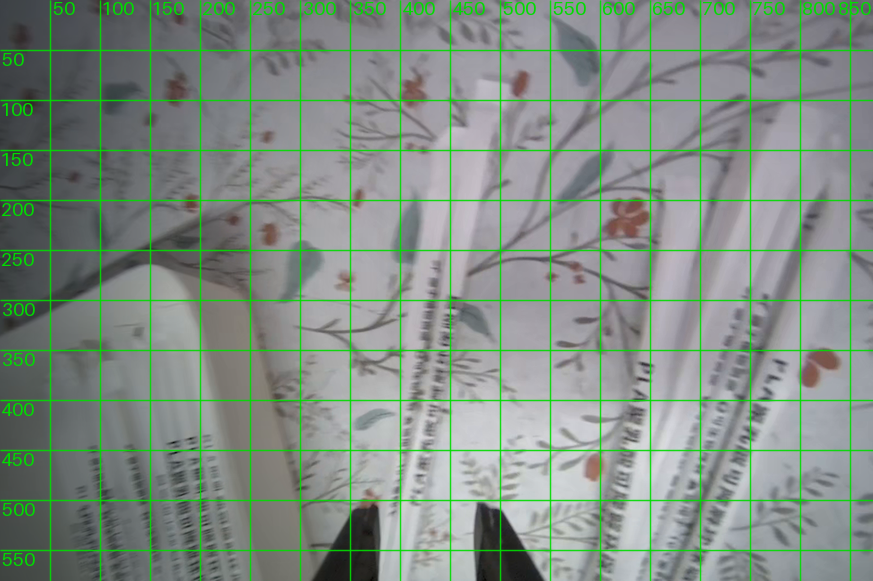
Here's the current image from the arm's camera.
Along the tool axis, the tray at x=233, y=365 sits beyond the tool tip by 82 mm.
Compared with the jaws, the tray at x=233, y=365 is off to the left.
